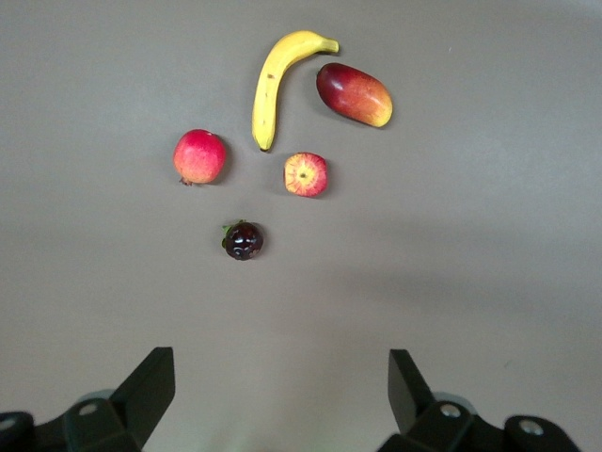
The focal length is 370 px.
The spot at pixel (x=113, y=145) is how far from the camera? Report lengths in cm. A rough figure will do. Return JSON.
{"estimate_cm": 59}
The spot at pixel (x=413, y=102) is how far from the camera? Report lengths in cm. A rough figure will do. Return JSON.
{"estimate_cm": 56}
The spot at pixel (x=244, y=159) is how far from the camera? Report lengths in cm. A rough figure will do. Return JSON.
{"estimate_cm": 59}
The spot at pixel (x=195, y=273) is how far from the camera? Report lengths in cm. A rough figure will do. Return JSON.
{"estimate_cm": 62}
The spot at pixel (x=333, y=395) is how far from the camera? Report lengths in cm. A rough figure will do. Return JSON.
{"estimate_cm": 65}
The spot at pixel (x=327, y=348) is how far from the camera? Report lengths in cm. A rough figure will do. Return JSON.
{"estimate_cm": 64}
